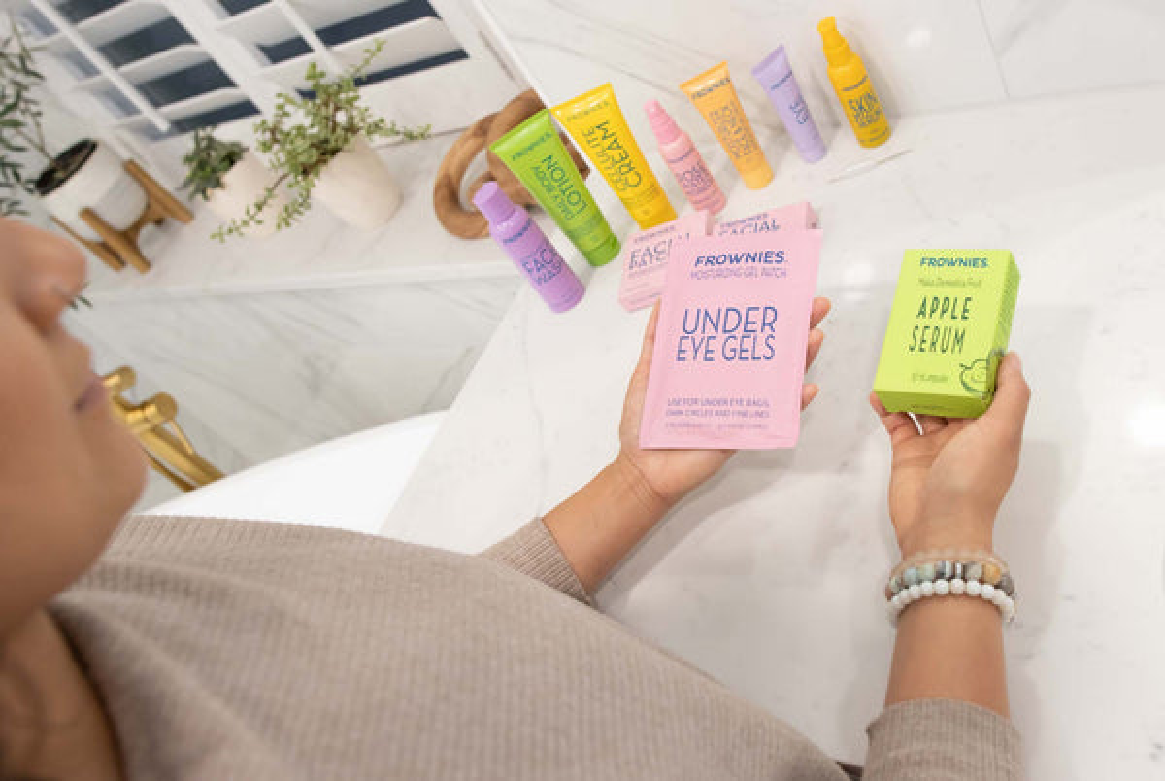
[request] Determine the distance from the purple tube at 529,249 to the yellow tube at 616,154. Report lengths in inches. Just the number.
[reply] 4.7
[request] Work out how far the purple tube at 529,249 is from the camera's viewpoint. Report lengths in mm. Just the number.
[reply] 1131
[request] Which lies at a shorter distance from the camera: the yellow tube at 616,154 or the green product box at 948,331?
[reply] green product box
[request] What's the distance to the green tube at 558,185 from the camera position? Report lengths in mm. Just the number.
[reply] 1127
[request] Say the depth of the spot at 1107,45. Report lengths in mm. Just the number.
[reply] 942
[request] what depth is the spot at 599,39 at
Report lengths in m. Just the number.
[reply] 1.145
